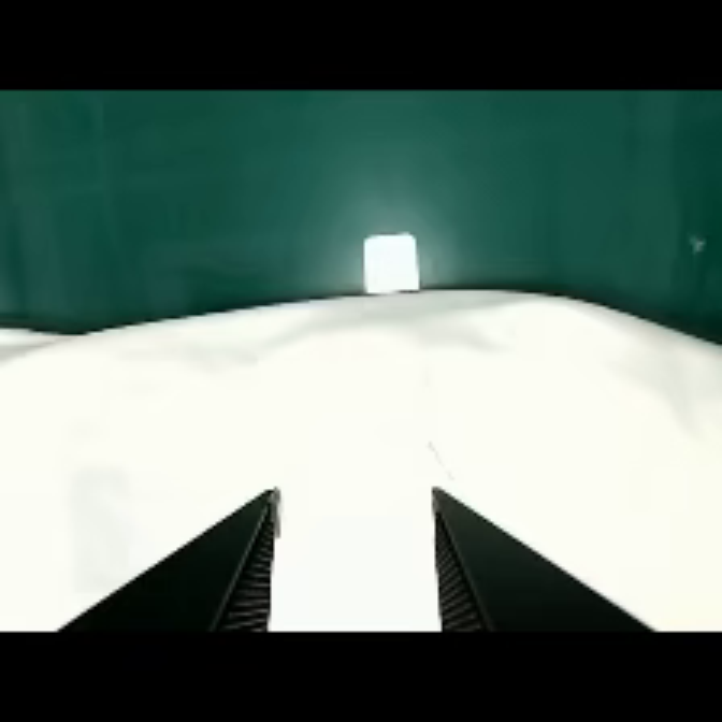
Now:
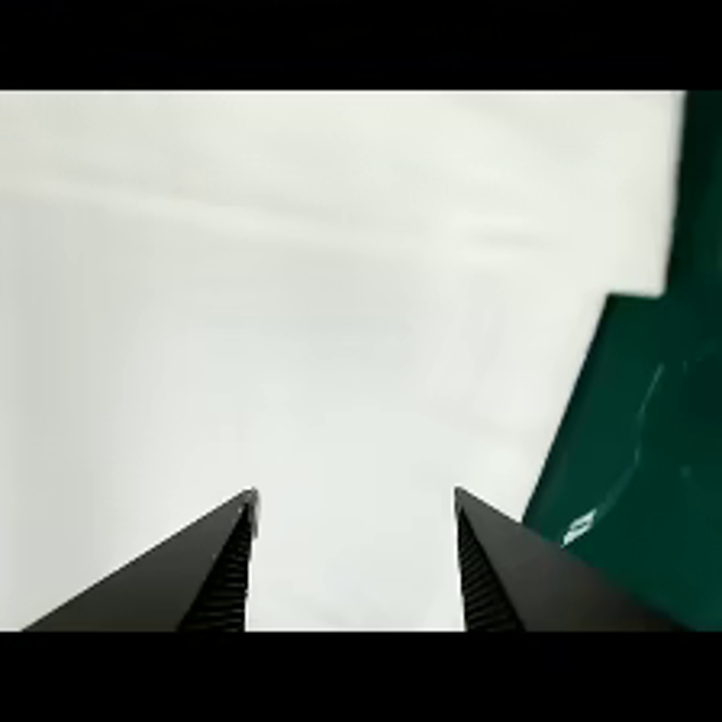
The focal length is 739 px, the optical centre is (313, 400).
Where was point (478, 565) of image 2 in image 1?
on the gripper
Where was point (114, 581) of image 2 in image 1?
on the gripper
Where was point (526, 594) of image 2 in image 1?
on the gripper
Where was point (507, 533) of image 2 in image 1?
on the gripper
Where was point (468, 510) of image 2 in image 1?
on the gripper
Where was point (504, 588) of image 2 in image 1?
on the gripper
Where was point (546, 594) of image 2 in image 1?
on the gripper
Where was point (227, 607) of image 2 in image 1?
on the gripper
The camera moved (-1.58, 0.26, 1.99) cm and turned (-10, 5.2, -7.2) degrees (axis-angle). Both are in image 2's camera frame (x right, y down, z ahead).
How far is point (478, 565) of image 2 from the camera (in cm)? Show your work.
Match in image 1: it moves with the camera, so can't triangulate
Depth ≈ 15.1 cm
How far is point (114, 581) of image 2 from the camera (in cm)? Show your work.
Match in image 1: it moves with the camera, so can't triangulate
Depth ≈ 11.9 cm
